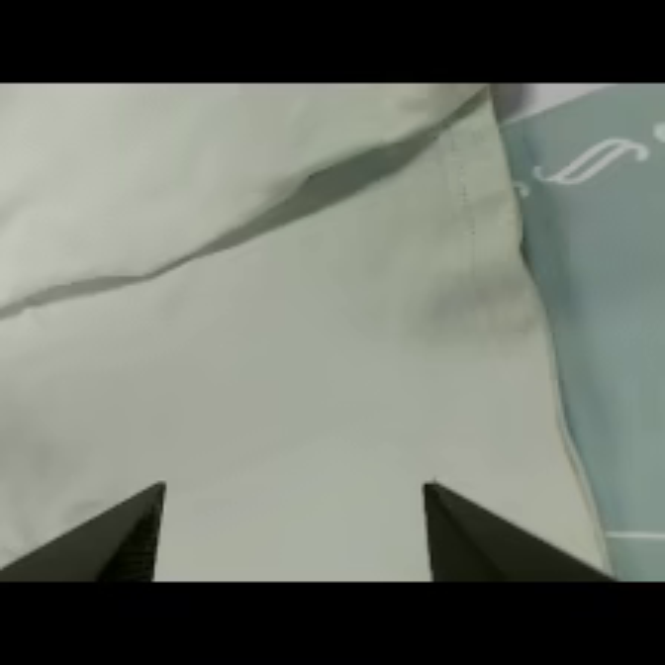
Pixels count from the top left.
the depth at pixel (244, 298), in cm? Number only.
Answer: 30.6
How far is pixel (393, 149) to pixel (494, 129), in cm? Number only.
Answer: 3.8
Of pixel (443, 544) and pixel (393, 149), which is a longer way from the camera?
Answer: pixel (393, 149)
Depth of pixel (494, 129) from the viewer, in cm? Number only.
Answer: 21.9
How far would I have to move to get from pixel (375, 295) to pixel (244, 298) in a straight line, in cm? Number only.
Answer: 6.9
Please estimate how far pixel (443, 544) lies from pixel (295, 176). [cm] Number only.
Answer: 16.0
